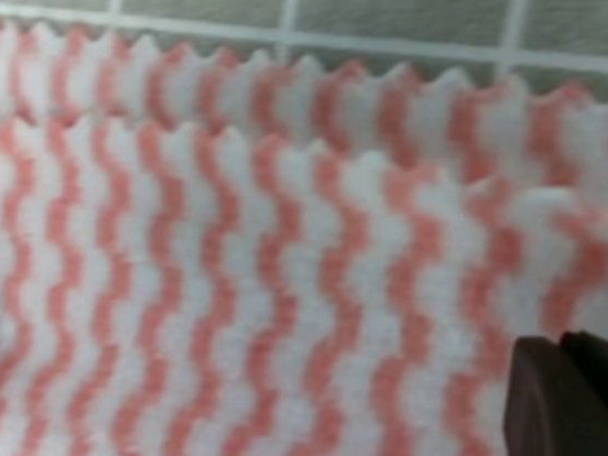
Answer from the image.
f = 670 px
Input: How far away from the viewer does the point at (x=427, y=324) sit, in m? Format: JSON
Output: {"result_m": 0.137}
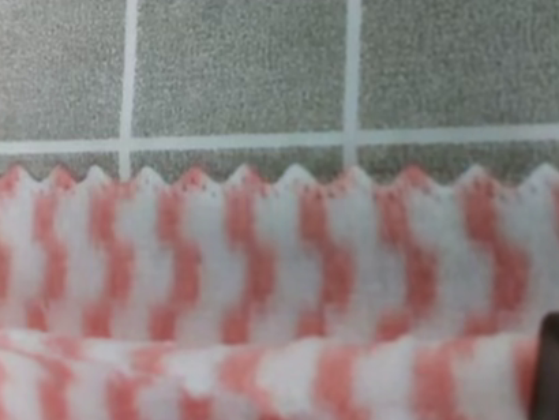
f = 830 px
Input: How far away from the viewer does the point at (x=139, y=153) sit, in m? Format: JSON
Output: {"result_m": 0.165}
